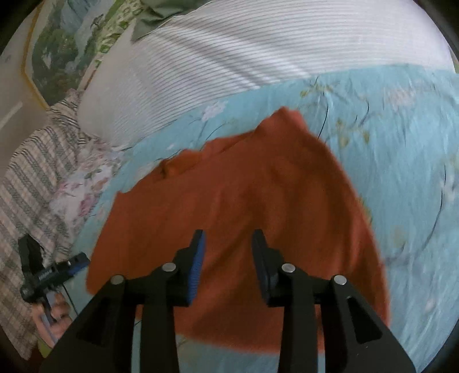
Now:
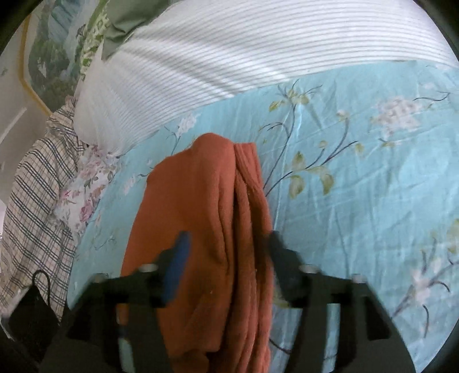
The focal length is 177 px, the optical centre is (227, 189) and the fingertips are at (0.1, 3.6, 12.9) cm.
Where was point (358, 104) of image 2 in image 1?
[371, 92]
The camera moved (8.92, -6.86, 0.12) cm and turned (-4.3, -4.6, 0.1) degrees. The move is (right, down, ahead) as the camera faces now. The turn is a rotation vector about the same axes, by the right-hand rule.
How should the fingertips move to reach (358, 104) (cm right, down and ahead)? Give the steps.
Match in image 1: (371, 92)
Lens distortion: too large to triangulate
Estimated depth ≈ 14.7 cm
Right of the camera ≈ 15.4 cm
Down from the camera ≈ -10.0 cm
From the fingertips = (right, down, depth) − fingertips = (15.4, -10.0, 14.7) − (0.1, 3.6, 12.9) = (15.3, -13.6, 1.8) cm
If I closed now, would that point be between the fingertips? no
